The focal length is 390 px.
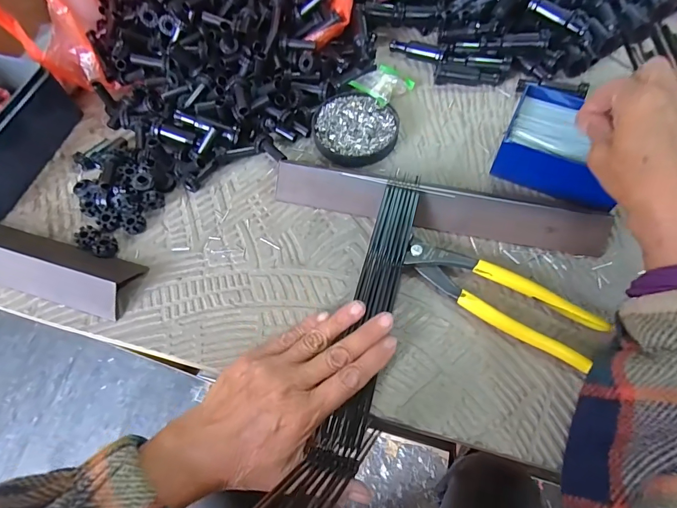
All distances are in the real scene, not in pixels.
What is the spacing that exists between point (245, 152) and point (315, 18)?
165mm

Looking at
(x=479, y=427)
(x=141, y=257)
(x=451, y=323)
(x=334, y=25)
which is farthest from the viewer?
(x=334, y=25)

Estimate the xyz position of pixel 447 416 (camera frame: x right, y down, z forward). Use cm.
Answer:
(7.7, 11.4, 27.2)

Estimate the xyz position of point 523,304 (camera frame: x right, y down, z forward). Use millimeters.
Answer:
(148, 40, 307)

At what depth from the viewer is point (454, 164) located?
377 mm

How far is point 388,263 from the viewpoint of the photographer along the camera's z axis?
31.3 cm

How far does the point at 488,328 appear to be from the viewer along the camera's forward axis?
298mm

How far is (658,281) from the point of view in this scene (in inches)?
8.81

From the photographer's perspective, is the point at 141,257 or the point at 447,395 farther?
the point at 141,257

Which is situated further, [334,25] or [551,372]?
[334,25]

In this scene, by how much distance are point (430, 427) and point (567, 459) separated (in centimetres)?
8.8

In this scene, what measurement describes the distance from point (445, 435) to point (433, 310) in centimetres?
9.1

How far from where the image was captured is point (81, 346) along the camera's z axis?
1204mm

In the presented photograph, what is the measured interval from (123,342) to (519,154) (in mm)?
365

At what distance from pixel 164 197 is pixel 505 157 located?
31.4 cm

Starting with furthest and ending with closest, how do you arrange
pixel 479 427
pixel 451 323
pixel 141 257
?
pixel 141 257, pixel 451 323, pixel 479 427

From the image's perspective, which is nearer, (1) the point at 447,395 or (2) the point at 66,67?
(1) the point at 447,395

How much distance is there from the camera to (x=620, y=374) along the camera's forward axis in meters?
0.227

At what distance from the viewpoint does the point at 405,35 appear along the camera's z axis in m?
0.473

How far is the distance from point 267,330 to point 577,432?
226 mm

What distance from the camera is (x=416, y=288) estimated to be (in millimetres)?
319

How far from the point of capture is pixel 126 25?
41.4cm

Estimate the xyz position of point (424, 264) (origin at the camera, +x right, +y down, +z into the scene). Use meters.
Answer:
(0.071, 0.008, 0.316)
